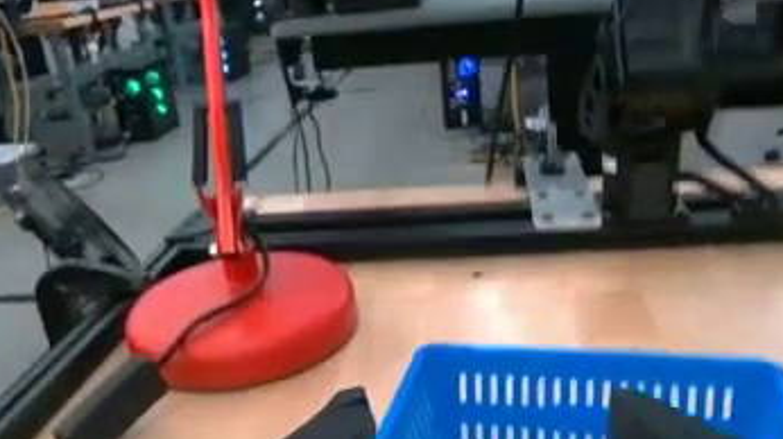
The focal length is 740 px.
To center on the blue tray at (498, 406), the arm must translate right.
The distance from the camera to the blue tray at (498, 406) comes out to 12.9 inches.
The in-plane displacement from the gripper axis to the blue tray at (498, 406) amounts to 1.0 inches right and 4.2 inches down.
